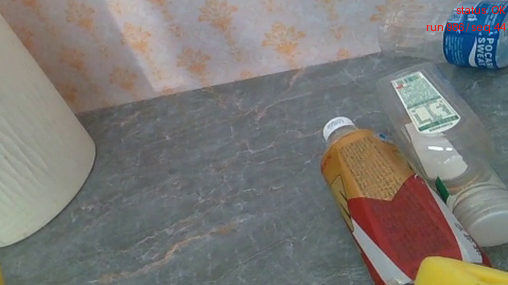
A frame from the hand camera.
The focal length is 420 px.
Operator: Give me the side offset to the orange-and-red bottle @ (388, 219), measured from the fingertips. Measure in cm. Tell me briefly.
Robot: I'd say 11.9 centimeters right.
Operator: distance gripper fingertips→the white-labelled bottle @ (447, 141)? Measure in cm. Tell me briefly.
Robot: Something like 27.9 centimeters.
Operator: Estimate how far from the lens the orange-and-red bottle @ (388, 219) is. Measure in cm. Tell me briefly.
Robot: Around 27.1 centimeters.
